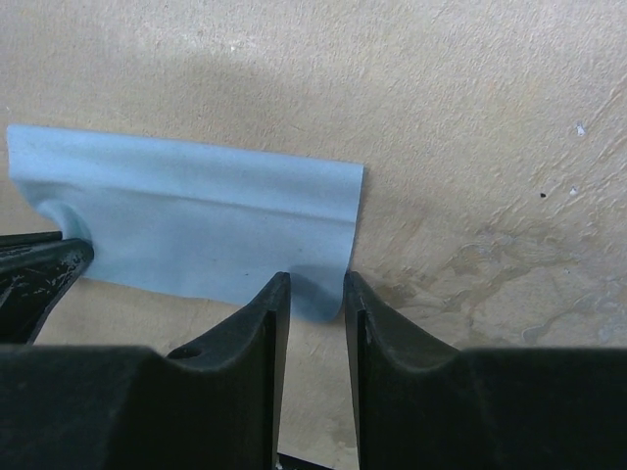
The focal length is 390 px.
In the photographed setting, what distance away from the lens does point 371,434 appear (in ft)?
0.25

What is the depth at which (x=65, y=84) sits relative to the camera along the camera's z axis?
14.4 cm

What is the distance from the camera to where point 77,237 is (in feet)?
0.53

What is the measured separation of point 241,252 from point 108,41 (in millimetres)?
90

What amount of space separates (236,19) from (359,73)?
0.146 feet

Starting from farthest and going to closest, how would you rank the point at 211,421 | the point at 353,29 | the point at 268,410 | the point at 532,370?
the point at 353,29, the point at 268,410, the point at 211,421, the point at 532,370

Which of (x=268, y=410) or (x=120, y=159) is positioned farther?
(x=120, y=159)

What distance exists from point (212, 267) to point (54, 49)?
100mm

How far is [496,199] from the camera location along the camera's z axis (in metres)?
0.13

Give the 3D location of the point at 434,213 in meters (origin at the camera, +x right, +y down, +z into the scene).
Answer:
(0.041, -0.009, 0.138)

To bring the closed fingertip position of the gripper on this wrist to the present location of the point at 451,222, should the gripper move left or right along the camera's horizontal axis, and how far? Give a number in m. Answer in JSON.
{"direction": "right", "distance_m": 0.048}

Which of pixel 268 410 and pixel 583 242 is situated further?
pixel 583 242

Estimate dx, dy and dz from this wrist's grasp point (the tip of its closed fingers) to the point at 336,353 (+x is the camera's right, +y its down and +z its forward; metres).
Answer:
(0.008, 0.033, 0.016)

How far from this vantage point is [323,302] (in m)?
0.16

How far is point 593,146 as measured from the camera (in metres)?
0.12

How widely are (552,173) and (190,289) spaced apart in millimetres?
146

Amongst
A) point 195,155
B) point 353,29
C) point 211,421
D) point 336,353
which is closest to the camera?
point 211,421

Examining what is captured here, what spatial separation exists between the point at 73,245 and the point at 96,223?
0.040 feet

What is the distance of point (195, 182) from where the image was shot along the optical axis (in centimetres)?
14.8

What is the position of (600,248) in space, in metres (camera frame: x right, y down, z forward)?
(0.097, 0.003, 0.132)

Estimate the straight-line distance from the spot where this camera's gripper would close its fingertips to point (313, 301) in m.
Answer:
0.01

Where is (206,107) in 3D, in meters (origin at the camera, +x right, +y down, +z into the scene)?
(-0.041, -0.048, 0.138)

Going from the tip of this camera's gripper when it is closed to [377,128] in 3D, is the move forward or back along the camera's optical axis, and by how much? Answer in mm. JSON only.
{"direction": "back", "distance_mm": 19}

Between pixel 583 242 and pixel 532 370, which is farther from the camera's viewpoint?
pixel 583 242

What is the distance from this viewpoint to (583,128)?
0.395ft

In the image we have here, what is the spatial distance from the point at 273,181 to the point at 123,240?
7.2cm

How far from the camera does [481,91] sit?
122mm
